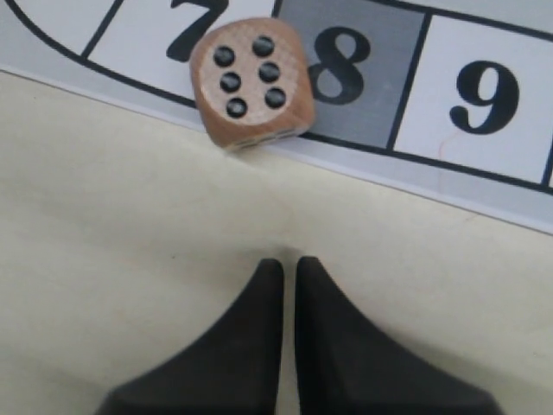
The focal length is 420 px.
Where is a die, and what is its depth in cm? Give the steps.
Location: (251, 82)
Endpoints: (194, 96), (307, 67)
Size in the image = √((307 - 194)² + (96 - 67)²) = 117 px
True size ≈ 3.0 cm
Distance from the camera = focal length × true size / size in the image = 420 × 3.0 / 117 = 10.8 cm
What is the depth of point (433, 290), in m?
0.129
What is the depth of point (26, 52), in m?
0.137
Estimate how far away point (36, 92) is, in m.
0.137
